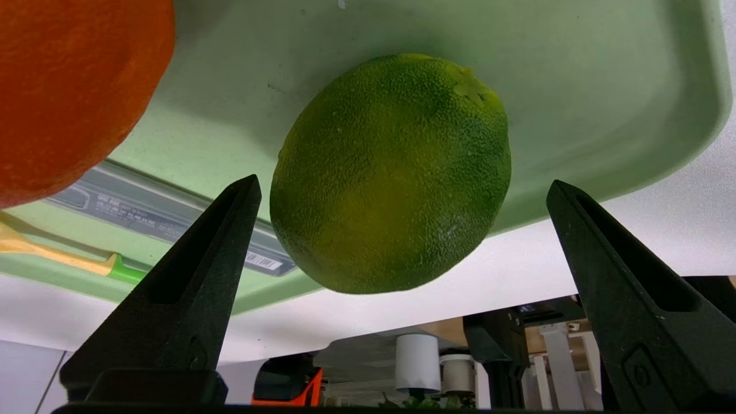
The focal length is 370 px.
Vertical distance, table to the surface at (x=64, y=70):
5.4 cm
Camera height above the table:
10.1 cm
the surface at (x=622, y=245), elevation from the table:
5.7 cm
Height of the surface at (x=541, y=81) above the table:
0.0 cm
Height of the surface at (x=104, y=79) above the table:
5.0 cm
